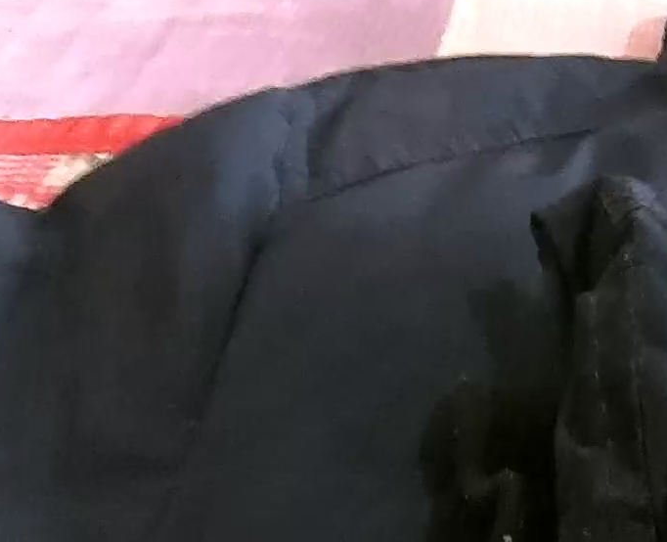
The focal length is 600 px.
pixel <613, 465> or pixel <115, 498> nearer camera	Pixel <613, 465>
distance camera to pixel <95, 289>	0.145 m
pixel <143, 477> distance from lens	0.120 m
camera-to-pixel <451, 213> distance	0.148 m
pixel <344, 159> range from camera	0.163 m
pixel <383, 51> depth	0.230 m
